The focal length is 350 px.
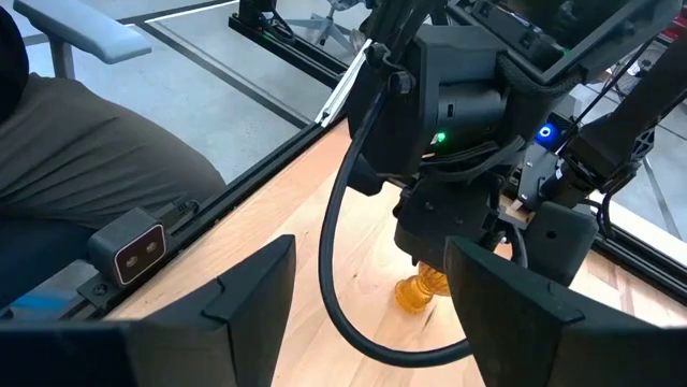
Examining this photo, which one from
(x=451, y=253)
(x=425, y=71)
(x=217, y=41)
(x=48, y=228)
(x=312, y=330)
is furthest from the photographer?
(x=217, y=41)

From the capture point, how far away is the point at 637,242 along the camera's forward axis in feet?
1.826

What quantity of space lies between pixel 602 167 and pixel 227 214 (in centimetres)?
48.6

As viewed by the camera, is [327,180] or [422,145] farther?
[327,180]

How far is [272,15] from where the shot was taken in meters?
0.632

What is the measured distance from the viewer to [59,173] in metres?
0.549

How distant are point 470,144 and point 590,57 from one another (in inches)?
2.61

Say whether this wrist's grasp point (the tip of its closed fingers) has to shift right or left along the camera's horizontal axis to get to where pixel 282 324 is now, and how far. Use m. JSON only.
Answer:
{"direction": "left", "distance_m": 0.026}

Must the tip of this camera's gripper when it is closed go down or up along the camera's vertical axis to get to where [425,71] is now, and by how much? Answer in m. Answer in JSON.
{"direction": "up", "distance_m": 0.071}

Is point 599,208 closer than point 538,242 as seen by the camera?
No

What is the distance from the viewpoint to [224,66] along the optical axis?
200.8 centimetres

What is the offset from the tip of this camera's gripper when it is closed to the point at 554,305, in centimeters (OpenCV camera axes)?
(2.9, 0.3, -4.5)

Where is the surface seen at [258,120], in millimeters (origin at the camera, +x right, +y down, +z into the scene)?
(-424, -354, 1753)

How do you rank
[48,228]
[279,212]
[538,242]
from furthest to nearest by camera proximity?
[48,228], [279,212], [538,242]

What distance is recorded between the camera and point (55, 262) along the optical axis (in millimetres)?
593

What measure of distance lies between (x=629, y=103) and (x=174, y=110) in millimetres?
1673

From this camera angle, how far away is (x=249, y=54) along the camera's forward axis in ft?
7.143

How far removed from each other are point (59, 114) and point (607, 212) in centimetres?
87.7

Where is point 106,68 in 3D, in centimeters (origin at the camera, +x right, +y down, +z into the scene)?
(-114.3, -59.6, 167.2)

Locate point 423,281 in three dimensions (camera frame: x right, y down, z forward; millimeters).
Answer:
(79, 87, 336)

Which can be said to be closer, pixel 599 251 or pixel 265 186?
pixel 265 186

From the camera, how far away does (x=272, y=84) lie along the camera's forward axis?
2.026 meters

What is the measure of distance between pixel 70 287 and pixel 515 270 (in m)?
1.051

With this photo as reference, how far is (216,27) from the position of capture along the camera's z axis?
2293 mm

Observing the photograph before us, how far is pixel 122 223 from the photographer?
0.264 meters

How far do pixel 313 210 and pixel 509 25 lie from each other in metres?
0.280

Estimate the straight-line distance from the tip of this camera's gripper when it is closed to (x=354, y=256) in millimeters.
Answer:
278
